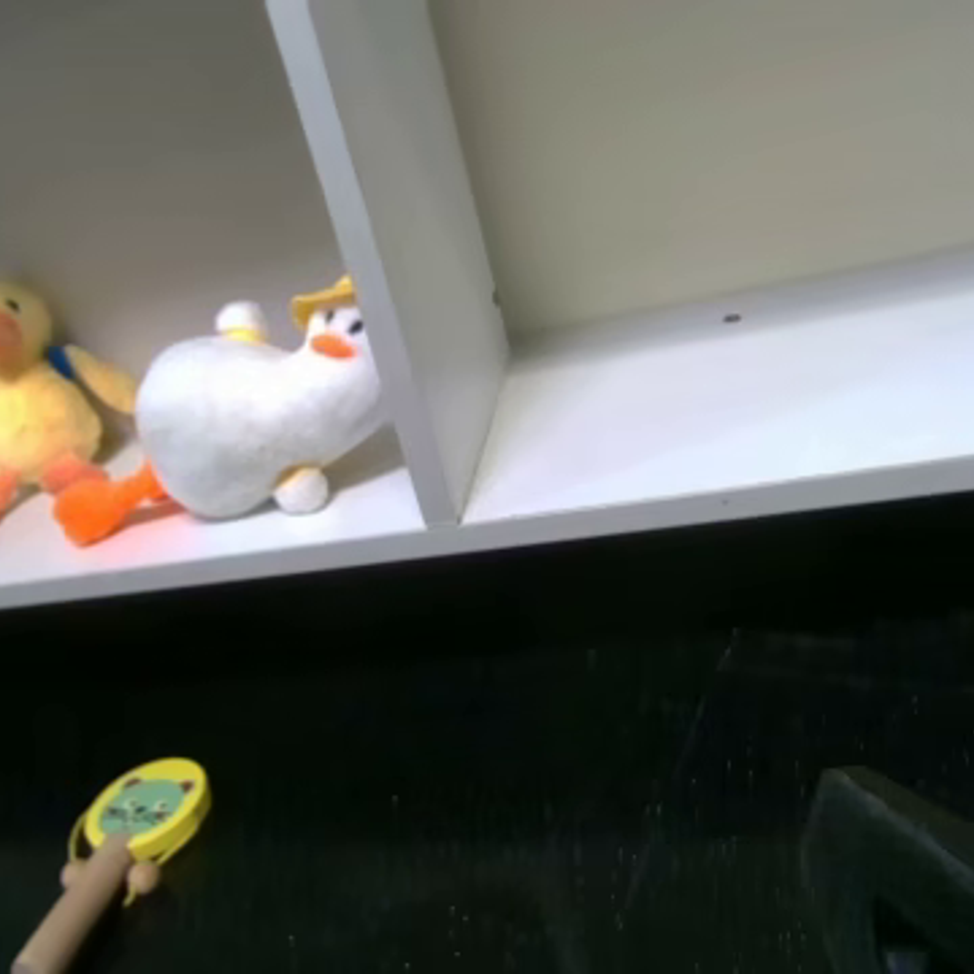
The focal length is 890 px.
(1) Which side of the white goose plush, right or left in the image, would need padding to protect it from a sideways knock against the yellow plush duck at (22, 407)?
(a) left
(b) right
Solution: a
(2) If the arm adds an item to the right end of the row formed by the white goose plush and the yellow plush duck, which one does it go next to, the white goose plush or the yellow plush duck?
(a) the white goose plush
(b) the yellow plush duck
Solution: a
